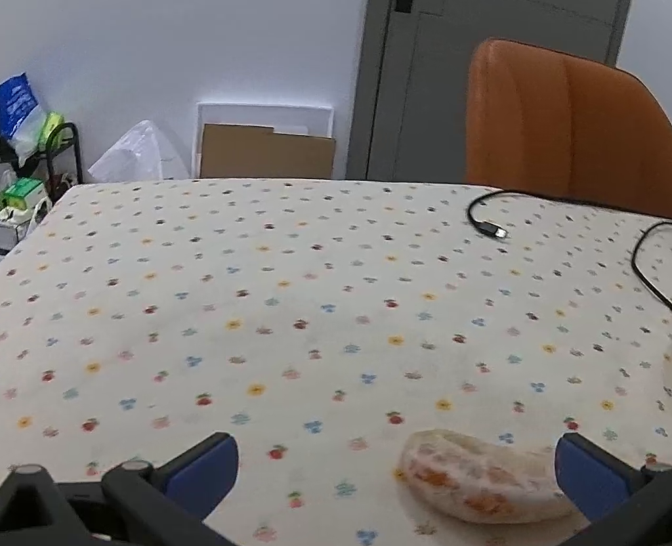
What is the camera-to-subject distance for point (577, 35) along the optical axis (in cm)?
140.4

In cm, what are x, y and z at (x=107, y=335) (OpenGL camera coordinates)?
(-13.0, -3.2, -25.4)

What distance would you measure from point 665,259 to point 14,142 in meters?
1.769

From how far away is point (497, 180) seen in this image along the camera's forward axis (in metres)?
0.500

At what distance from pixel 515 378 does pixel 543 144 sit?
442mm

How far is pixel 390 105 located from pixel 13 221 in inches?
50.16

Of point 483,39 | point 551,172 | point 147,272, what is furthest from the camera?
point 483,39

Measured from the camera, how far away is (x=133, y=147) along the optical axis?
4.645 feet

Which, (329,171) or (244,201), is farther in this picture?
(329,171)

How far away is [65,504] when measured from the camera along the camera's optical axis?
7.1cm

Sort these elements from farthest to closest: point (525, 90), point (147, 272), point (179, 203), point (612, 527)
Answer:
1. point (525, 90)
2. point (179, 203)
3. point (147, 272)
4. point (612, 527)

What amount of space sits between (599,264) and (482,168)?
178 millimetres

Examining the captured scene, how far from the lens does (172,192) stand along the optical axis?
0.422 m

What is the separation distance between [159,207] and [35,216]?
48.22 inches

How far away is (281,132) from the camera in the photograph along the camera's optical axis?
1.559 meters

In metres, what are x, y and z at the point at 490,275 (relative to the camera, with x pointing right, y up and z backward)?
(0.107, -0.001, -0.328)

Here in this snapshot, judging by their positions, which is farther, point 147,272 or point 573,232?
point 573,232

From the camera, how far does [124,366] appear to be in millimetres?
234

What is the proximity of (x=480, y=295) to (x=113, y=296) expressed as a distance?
23.5 centimetres

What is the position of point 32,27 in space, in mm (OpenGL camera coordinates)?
(-1125, 909, -1355)

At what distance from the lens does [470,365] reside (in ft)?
0.827

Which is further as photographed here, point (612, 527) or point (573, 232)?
point (573, 232)

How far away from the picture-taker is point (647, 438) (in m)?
0.203
